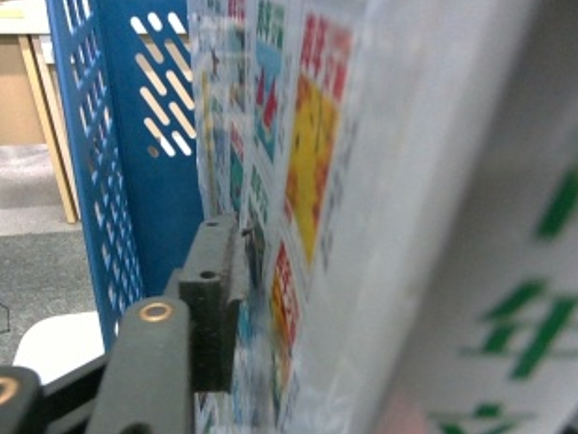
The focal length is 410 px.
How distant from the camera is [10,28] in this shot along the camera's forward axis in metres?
1.105

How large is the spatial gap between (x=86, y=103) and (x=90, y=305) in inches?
46.10

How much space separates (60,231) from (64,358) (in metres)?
1.372

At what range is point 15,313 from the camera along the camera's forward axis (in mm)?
1124

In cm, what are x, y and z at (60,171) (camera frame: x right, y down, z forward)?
(-82.1, -16.5, 140.0)

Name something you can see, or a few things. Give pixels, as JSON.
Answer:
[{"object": "book", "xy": [520, 274]}]

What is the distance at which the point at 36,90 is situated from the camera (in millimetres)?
1222

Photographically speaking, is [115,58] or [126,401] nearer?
[126,401]

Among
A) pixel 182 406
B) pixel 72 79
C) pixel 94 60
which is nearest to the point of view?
pixel 182 406

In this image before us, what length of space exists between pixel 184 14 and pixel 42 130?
4.394ft

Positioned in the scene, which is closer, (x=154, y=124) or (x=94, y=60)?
(x=94, y=60)

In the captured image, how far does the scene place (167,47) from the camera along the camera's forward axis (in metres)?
0.229

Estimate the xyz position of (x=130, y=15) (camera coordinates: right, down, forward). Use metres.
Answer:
(-0.087, -0.110, 0.214)

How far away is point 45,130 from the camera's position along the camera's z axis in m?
1.296

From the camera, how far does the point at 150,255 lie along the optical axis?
0.299 meters

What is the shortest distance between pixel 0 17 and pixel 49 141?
387mm

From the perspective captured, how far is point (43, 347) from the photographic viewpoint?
0.291 meters

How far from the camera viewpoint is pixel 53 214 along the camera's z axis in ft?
5.106
